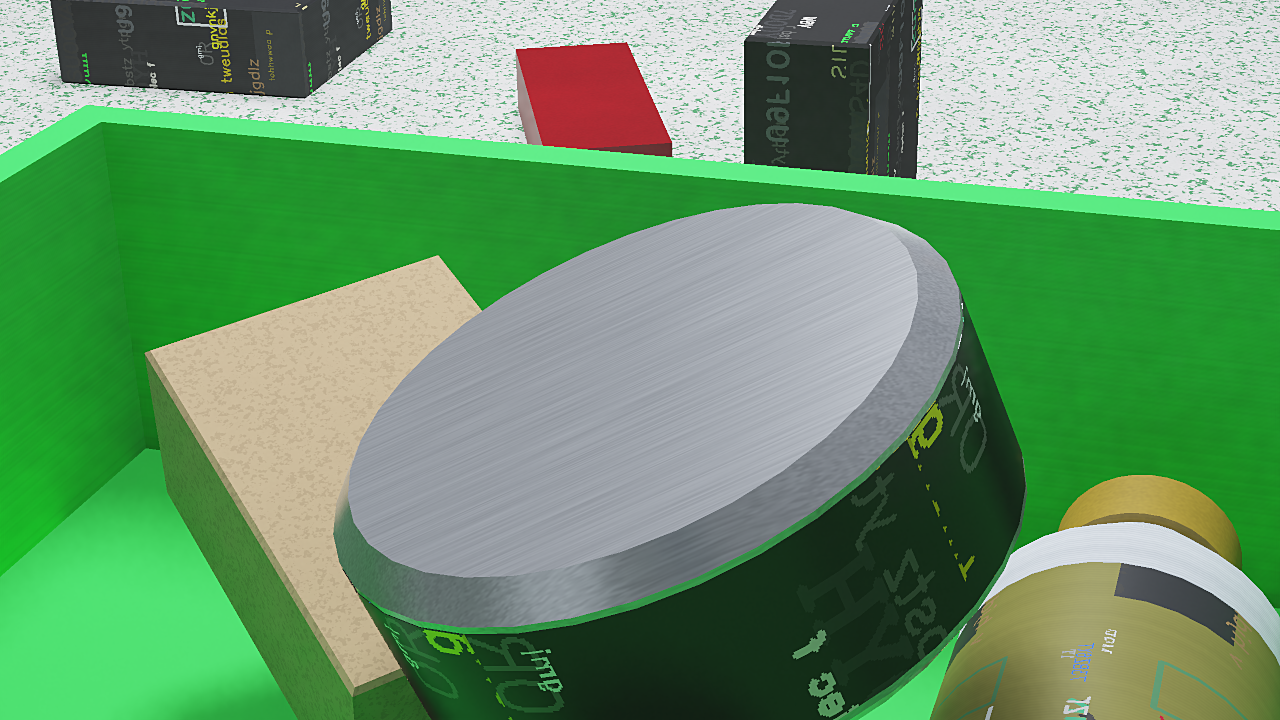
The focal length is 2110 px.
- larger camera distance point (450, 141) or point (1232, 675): point (450, 141)
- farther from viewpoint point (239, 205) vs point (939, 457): point (239, 205)
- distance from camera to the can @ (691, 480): 9.4in
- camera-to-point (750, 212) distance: 11.4in
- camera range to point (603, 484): 9.7in
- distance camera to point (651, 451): 9.7in
